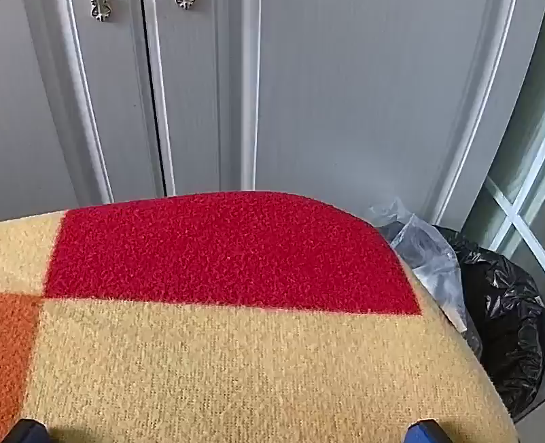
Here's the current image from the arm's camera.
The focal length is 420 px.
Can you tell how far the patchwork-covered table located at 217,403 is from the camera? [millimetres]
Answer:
About 106 millimetres
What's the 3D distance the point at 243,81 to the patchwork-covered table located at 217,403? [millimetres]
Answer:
About 347 millimetres
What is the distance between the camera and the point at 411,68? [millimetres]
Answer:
About 421 millimetres
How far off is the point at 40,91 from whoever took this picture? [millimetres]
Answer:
About 345 millimetres
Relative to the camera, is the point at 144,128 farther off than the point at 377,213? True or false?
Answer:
False
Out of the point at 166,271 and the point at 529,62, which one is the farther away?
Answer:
The point at 529,62
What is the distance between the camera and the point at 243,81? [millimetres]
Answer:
About 397 millimetres
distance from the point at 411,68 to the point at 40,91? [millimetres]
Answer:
About 376 millimetres
